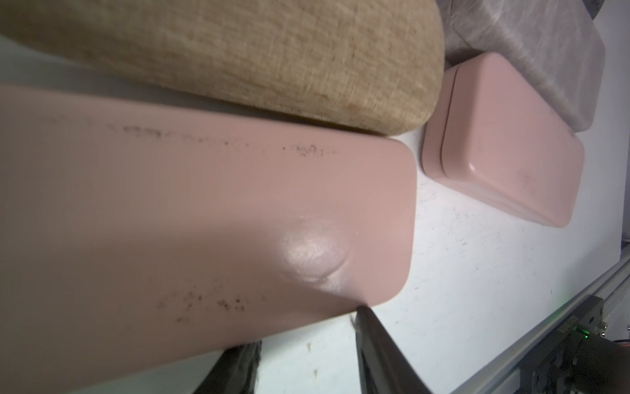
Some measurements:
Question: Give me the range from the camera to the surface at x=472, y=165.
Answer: 11.5 cm

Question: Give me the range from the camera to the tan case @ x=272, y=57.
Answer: 6.2 cm

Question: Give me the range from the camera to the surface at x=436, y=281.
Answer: 15.7 cm

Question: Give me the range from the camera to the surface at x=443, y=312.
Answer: 16.4 cm

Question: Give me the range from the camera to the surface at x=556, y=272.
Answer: 25.0 cm

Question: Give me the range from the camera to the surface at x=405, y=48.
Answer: 8.1 cm

